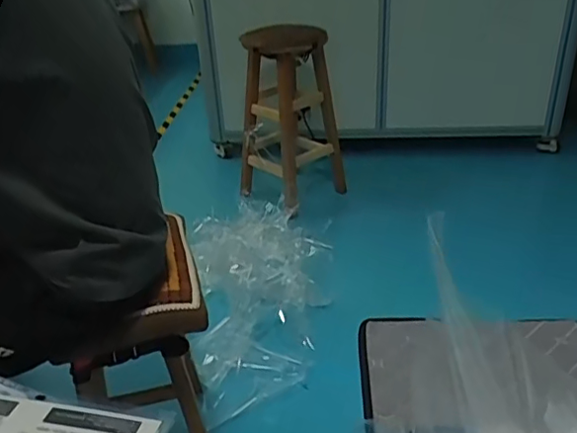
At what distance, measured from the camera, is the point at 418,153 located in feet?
7.17

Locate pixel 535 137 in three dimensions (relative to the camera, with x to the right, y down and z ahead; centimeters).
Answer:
(96.8, -30.8, 221.8)

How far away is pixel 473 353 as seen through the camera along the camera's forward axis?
82.2 cm

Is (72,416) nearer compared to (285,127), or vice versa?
(72,416)

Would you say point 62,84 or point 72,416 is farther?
point 62,84

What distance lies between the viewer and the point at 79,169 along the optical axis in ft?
2.38

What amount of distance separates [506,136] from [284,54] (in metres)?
0.92

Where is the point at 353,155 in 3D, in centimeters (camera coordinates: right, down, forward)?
(24.2, -22.7, 211.2)

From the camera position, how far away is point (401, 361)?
801mm

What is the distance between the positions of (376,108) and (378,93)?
6.6 centimetres

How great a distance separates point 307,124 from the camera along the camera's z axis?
219.3cm

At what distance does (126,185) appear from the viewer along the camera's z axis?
772 millimetres

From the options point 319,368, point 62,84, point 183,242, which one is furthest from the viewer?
point 319,368

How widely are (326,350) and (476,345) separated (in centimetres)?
72.6

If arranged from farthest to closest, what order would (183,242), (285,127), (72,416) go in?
(285,127) → (183,242) → (72,416)

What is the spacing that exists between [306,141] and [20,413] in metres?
1.68

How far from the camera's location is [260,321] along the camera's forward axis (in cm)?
153.7

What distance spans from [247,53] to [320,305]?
942mm

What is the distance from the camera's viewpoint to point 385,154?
212.9 cm

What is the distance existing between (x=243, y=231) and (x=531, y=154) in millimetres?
1253

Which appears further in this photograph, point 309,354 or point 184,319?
point 309,354

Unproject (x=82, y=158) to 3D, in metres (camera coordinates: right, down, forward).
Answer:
(-0.262, -0.074, 0.719)

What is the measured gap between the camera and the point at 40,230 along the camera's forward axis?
733 millimetres
